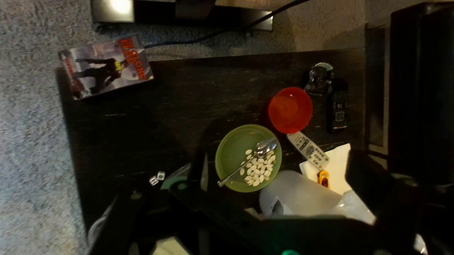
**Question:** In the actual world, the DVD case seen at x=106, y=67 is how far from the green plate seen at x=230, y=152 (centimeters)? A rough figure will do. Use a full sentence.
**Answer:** The Euclidean distance from the DVD case seen at x=106, y=67 to the green plate seen at x=230, y=152 measures 36 cm.

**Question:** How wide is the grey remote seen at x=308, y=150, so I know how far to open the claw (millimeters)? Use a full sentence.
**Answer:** Side to side, the width of the grey remote seen at x=308, y=150 is about 47 mm.

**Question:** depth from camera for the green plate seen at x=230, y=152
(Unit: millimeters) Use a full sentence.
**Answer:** The distance from the camera to the green plate seen at x=230, y=152 is 681 mm.

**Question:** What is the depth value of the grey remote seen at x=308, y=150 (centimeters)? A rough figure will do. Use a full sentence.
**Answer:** In camera coordinates, the grey remote seen at x=308, y=150 has a depth of 72 cm.

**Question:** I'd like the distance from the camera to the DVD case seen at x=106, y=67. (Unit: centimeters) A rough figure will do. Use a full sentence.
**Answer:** Relative to the camera, the DVD case seen at x=106, y=67 sits at a depth of 60 cm.

